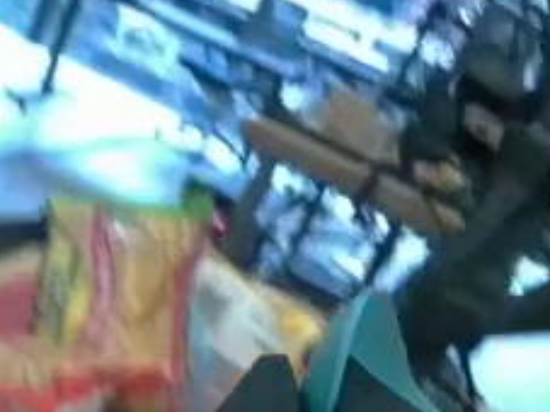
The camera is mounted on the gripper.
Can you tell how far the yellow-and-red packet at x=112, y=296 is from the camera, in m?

It's about 0.47 m away.

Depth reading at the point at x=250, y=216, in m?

2.13 m, roughly.

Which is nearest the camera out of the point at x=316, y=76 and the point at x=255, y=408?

The nearer one is the point at x=255, y=408.

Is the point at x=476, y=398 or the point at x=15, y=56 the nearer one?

The point at x=476, y=398 is nearer the lens.

